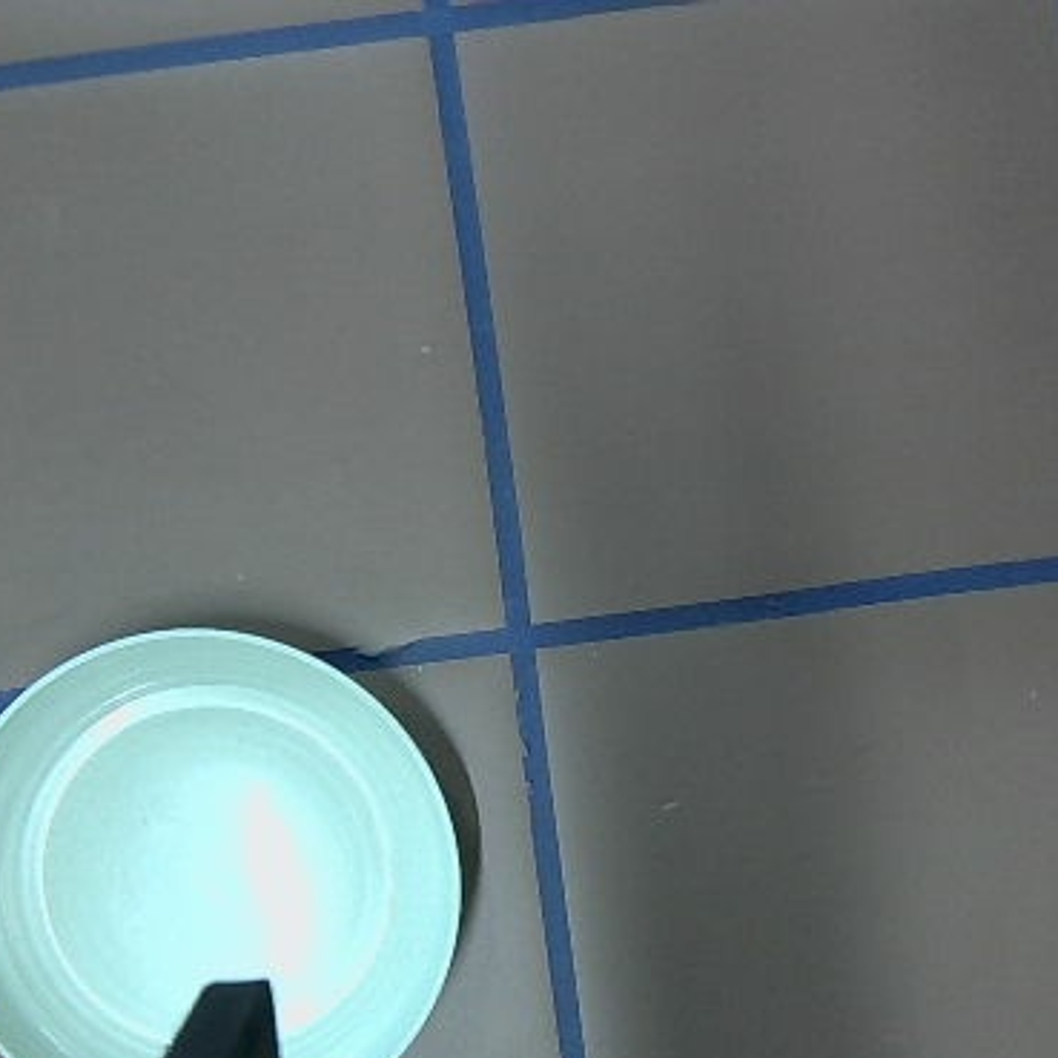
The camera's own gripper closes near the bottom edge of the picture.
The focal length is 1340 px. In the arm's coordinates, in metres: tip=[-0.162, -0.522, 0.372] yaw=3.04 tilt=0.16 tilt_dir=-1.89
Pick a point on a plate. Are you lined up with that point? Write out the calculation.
Plate: pixel (193, 809)
Spot straight below the gripper: (601, 737)
Error right in the picture ≈ -0.159 m
Error up in the picture ≈ -0.025 m
Picture right, in the arm's axes = (cos(yaw), sin(yaw)) = (cos(3.04), sin(3.04)) = (-0.995, 0.101)
Picture up, in the arm's axes = (-sin(yaw), cos(yaw)) = (-0.101, -0.995)
Move = error right × picture right + error up × picture up = -0.159 × (-0.995, 0.101) + (-0.025) × (-0.101, -0.995) = (0.161, 0.009) m
Goal = tip + move = (-0.162, -0.522) + (0.161, 0.009) = (-0.001, -0.513) m
Distance to move = √(0.161² + 0.009²) = 0.161 m
Lined up (within 0.02 m)? 0.161 ≥ 0.02, so no
